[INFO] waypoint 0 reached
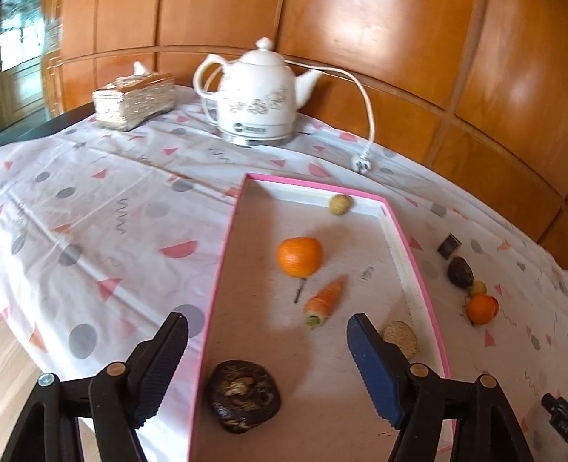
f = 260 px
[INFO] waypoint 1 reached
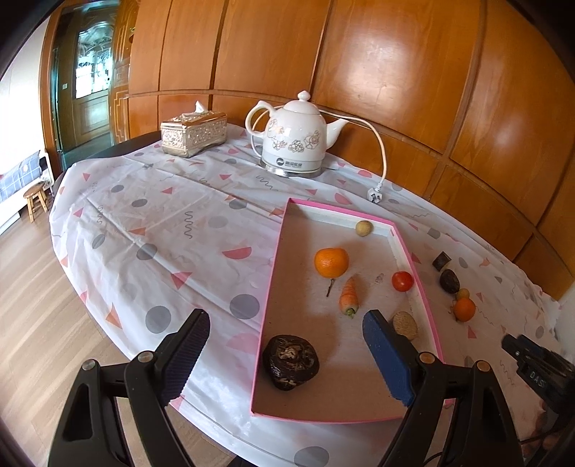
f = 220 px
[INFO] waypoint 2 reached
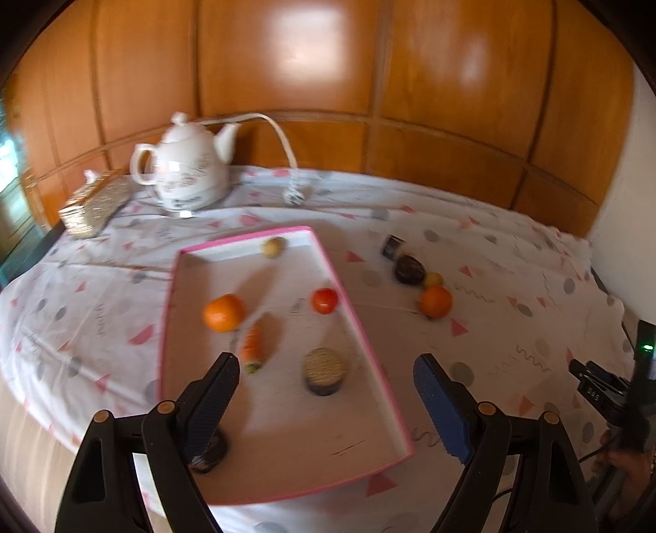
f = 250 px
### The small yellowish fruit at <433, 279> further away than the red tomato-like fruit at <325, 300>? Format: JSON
{"value": true}

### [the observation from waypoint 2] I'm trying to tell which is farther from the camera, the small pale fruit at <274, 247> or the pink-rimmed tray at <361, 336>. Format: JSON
{"value": "small pale fruit"}

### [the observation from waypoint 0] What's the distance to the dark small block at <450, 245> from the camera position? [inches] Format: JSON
{"value_in": 12.2}

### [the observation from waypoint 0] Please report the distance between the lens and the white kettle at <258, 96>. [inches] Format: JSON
{"value_in": 15.4}

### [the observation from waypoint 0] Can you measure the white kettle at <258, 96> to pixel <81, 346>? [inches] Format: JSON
{"value_in": 16.4}

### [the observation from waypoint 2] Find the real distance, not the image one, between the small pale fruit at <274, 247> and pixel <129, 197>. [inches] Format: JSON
{"value_in": 20.0}

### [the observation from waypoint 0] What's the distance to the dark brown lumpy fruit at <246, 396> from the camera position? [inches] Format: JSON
{"value_in": 5.1}

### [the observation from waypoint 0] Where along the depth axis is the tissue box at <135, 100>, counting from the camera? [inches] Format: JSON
{"value_in": 16.9}

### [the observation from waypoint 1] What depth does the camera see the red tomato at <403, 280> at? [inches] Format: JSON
{"value_in": 10.1}

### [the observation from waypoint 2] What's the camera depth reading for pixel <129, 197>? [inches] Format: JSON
{"value_in": 19.0}

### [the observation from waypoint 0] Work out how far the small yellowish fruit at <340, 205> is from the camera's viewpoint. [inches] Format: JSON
{"value_in": 12.5}

